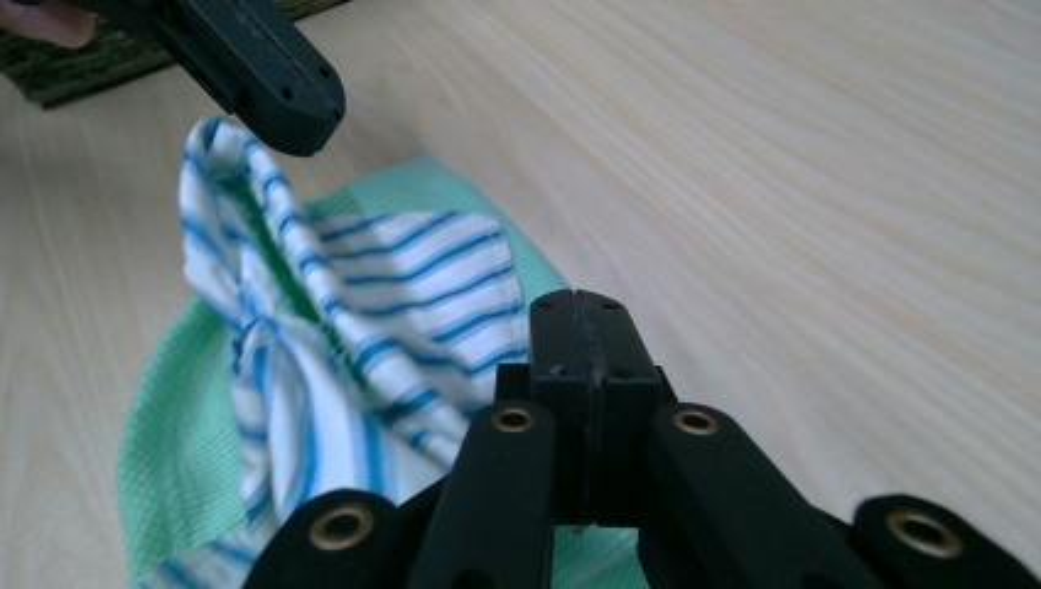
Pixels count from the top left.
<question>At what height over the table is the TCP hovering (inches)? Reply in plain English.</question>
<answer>The tool tip's height over the table is 2.3 inches.</answer>
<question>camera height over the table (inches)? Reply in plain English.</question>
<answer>The lens's height over the table is 6.2 inches.</answer>
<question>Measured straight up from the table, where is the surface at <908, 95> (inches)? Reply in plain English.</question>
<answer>Relative to the table, the height of the surface at <908, 95> is 0.0 inches.</answer>
